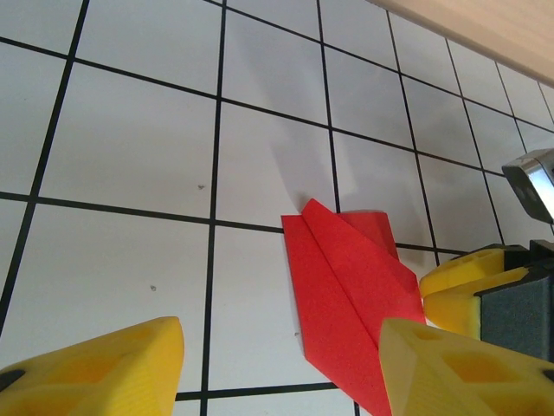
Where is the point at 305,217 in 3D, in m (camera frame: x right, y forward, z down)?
(0.022, 0.252, 0.006)

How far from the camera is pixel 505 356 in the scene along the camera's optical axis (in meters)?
0.069

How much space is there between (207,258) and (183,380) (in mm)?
69

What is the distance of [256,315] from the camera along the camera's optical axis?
0.699 feet

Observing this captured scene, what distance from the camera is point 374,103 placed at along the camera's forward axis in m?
0.337

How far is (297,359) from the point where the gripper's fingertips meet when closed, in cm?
13.4

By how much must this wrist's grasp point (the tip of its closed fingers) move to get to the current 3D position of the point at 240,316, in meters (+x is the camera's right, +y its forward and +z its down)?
(-0.023, 0.114, 0.031)

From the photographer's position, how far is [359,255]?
0.245m

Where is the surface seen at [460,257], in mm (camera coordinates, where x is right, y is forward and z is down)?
(144, 266, 37)

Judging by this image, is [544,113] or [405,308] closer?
[405,308]

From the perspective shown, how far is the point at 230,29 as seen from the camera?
291mm

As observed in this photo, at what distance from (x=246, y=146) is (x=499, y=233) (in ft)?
0.907

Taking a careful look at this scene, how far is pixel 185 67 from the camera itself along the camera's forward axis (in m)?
0.257

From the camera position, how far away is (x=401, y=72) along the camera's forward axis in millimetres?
377

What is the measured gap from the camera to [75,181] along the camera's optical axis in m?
0.196

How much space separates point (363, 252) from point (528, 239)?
24.2cm

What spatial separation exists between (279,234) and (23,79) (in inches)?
7.29

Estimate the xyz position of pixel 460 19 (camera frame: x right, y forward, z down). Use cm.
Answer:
(25.4, 46.5, -26.1)

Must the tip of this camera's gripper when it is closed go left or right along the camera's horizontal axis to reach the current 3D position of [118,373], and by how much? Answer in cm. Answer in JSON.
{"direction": "left", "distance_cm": 3.1}

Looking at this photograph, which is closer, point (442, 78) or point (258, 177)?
point (258, 177)

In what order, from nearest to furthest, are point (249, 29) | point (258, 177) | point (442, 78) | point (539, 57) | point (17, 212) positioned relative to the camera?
point (17, 212)
point (258, 177)
point (249, 29)
point (442, 78)
point (539, 57)

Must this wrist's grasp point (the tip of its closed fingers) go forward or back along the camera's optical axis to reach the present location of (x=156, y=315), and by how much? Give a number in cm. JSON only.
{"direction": "forward", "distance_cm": 9.5}

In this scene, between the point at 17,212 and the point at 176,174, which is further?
the point at 176,174

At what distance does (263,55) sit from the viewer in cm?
29.6

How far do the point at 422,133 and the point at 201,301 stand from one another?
28.1 cm

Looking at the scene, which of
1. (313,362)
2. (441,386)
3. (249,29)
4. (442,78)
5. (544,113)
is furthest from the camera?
(544,113)

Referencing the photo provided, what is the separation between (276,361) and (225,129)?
16.2cm
